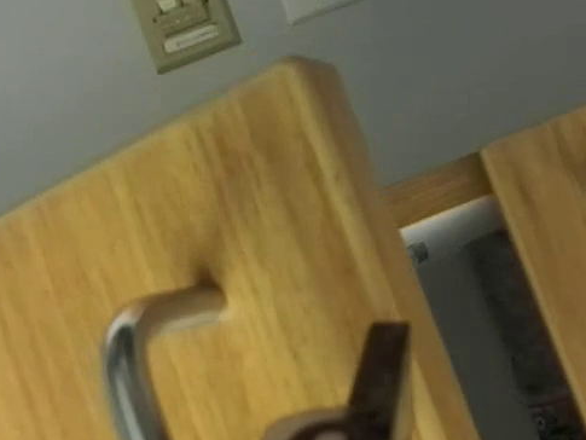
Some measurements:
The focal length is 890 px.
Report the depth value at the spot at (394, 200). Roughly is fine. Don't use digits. Thirteen inches
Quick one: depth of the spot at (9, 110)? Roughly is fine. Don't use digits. Thirty inches
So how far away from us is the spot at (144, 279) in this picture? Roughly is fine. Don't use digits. Eight inches
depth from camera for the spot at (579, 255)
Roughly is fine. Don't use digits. Twelve inches
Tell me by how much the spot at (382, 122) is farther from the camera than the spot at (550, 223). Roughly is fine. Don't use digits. Fifteen inches
